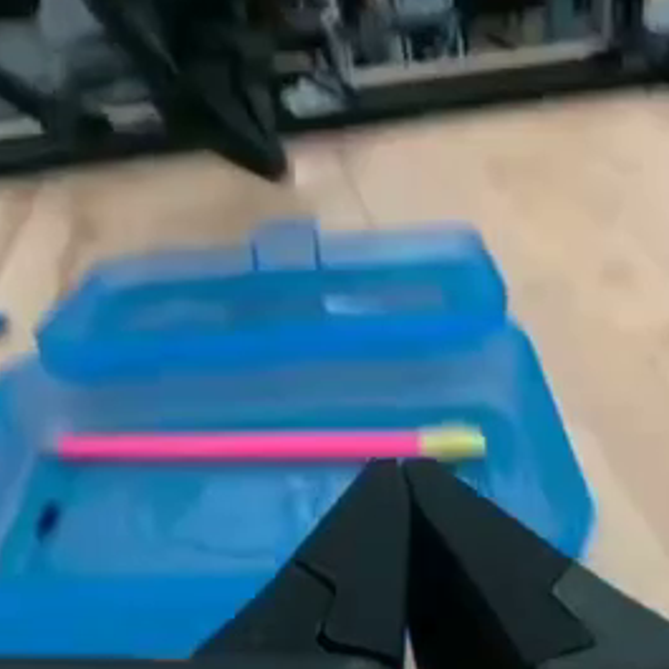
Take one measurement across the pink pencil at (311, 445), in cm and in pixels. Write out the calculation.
Real span ≈ 17.7 cm
Edges: (49, 450), (483, 442)
Span in pixels = √((483 − 49)² + (450 − 442)²) = 434 px
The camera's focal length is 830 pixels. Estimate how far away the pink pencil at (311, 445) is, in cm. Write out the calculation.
Distance = focal length × real span / span in pixels = 830 × 17.7 / 434 = 33.9 cm
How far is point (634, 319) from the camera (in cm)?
39.2
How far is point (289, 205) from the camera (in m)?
0.563
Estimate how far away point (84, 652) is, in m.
0.240
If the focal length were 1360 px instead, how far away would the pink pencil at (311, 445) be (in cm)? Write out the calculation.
Distance = focal length × real span / span in pixels = 1360 × 17.7 / 434 = 55.5 cm
